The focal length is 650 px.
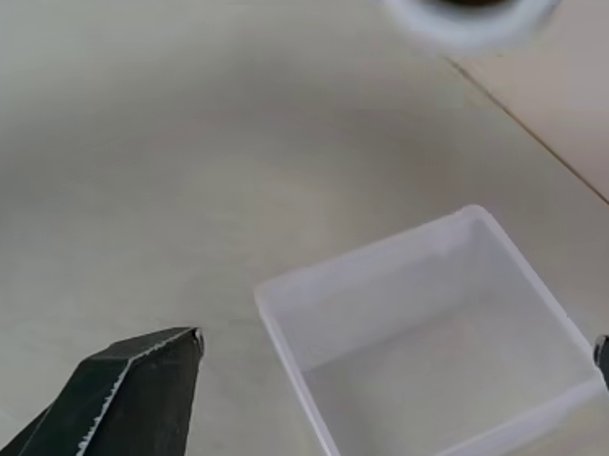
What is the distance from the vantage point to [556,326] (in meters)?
0.236

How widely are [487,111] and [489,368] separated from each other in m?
0.167

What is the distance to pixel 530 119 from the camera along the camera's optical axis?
33.7cm

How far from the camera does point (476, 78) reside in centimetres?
36.2

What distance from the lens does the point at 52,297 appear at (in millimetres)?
270

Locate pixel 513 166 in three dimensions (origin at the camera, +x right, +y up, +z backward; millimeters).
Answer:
(102, 30, -312)

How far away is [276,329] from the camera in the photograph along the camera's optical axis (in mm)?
232

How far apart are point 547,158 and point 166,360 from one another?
274 millimetres

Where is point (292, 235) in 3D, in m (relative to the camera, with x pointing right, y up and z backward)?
(-0.005, -0.004, -0.282)

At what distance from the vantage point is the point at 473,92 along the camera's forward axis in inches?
14.00

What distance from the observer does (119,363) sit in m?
0.076

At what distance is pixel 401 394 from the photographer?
22.1 cm

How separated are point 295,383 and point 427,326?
58 millimetres

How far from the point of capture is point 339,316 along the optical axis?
0.245m

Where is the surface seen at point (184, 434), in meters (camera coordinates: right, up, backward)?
(-0.018, -0.031, -0.096)
